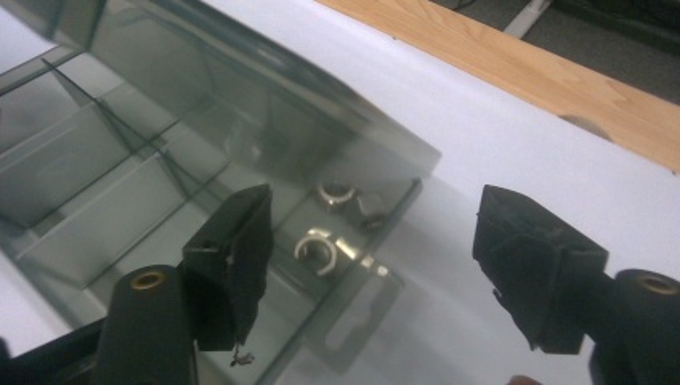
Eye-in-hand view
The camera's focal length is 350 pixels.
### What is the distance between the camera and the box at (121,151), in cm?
19.5 cm.

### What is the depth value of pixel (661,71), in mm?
1213 mm.

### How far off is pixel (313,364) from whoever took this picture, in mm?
150 mm.

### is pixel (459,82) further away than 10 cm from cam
Yep.

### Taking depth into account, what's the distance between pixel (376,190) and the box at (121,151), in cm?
14.5 cm.

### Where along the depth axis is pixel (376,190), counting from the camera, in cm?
19.5 cm.

